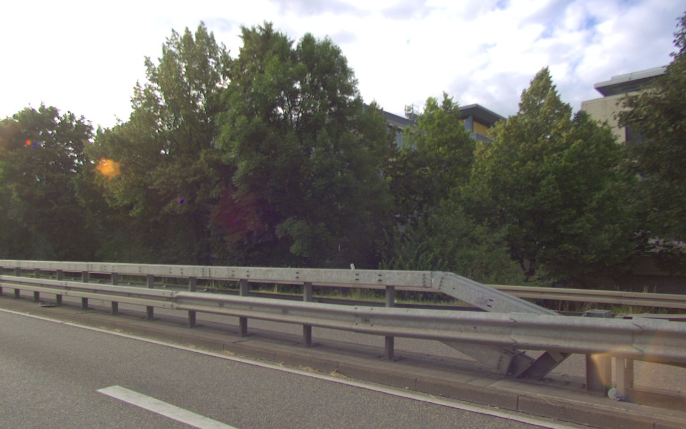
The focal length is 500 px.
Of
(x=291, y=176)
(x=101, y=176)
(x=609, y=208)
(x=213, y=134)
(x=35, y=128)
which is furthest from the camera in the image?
(x=35, y=128)

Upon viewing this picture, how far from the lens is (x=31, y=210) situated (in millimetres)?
35692

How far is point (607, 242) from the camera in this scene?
22494 millimetres

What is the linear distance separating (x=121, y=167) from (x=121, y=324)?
2067 centimetres

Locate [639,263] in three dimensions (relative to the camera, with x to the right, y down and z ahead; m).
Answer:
(14.93, 2.45, 27.23)

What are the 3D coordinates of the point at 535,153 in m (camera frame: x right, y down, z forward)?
(9.09, -2.81, 25.27)

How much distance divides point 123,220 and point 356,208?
15.5m

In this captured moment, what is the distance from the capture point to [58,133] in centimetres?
3986

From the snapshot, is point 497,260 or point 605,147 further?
point 605,147

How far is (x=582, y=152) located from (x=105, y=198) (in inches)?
1002

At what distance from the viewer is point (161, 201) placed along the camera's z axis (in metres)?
26.4

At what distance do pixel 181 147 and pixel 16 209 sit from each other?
18.0m

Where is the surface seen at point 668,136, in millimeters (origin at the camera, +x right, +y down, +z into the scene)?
(9293, -2157, 15703)

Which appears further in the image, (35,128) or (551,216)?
(35,128)

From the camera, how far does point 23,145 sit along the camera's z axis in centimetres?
3814

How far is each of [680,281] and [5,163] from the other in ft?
159

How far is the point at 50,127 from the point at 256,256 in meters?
27.6

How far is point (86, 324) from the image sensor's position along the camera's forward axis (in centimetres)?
911

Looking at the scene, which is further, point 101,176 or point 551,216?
point 101,176

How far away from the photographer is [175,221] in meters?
27.3

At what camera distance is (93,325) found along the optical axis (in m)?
9.08

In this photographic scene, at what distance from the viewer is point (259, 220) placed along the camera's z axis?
23514 mm

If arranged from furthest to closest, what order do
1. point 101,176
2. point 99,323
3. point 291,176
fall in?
point 101,176
point 291,176
point 99,323
